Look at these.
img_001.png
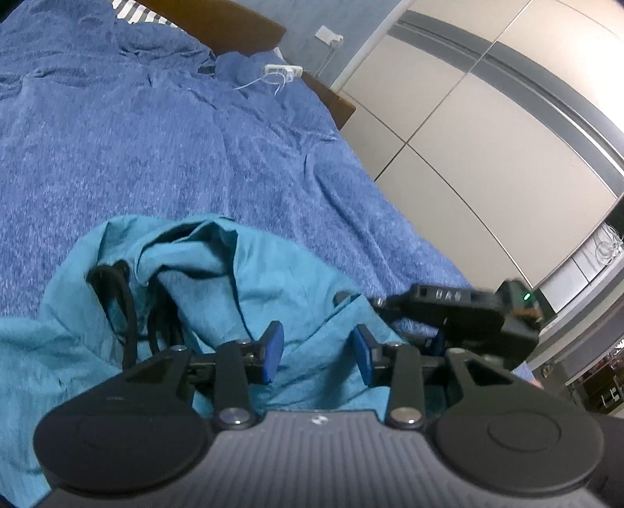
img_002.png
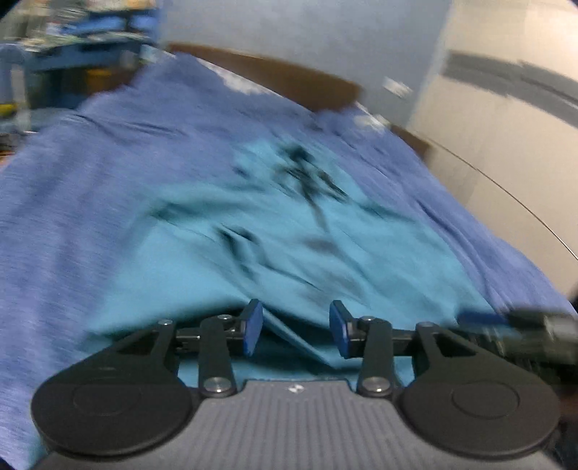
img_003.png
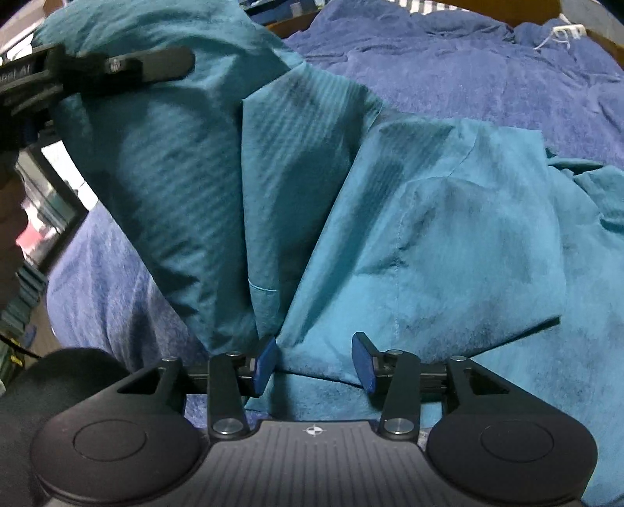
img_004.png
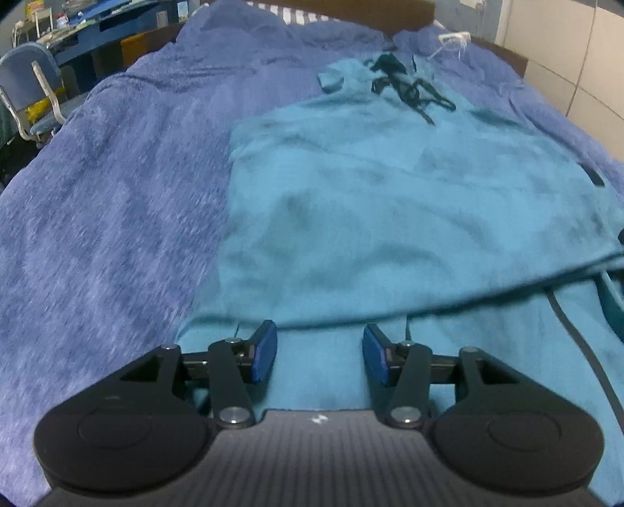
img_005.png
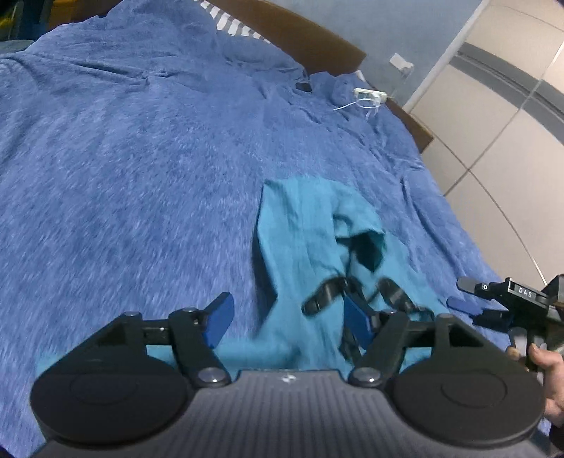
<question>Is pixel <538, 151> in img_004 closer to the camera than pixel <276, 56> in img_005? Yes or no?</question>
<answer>yes</answer>
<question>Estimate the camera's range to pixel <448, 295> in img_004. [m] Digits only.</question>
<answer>0.183</answer>
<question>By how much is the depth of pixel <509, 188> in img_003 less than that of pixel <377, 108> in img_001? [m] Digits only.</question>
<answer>1.360</answer>
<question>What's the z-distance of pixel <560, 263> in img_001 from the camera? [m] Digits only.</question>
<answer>0.857</answer>
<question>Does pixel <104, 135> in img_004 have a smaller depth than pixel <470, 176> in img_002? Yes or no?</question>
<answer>yes</answer>
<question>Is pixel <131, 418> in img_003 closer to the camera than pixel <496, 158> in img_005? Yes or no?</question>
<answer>yes</answer>
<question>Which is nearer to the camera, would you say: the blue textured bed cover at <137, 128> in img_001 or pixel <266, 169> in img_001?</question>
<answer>blue textured bed cover at <137, 128> in img_001</answer>
